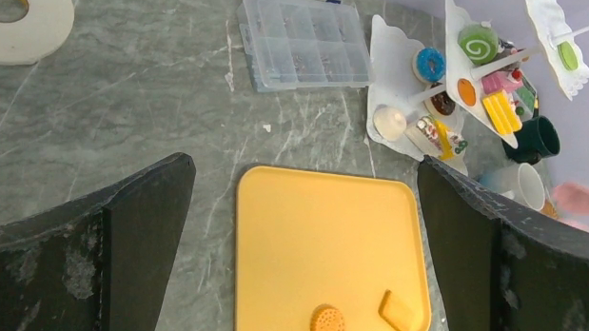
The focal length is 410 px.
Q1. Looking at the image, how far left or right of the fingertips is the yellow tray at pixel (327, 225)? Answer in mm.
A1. right: 15mm

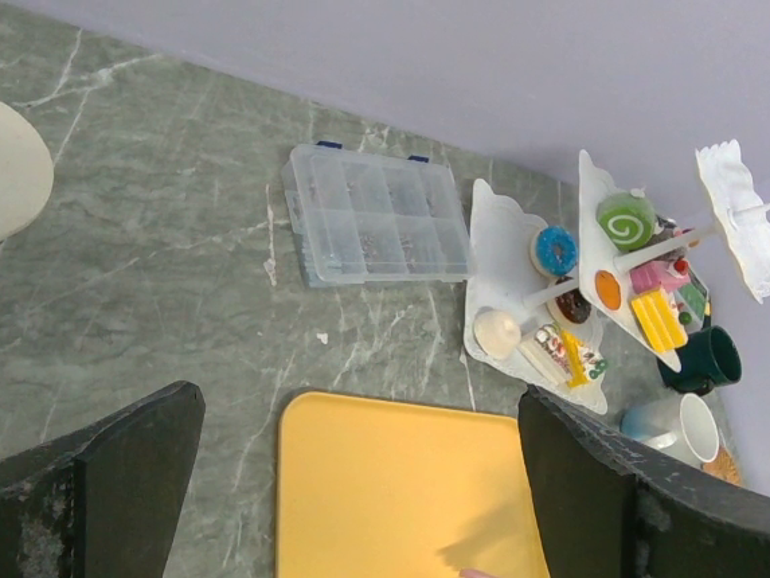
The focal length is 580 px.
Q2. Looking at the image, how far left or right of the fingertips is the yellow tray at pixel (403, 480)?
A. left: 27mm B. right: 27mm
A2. B

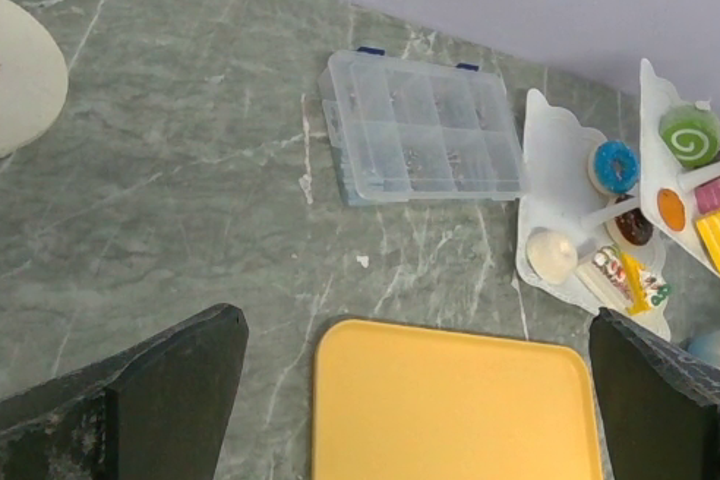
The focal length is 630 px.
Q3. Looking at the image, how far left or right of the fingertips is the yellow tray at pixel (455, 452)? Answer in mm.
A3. right: 19mm

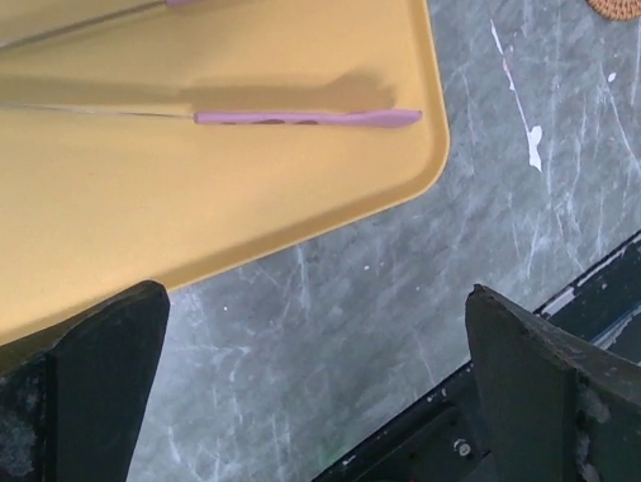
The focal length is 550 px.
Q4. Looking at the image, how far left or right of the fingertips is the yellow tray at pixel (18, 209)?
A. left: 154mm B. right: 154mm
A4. A

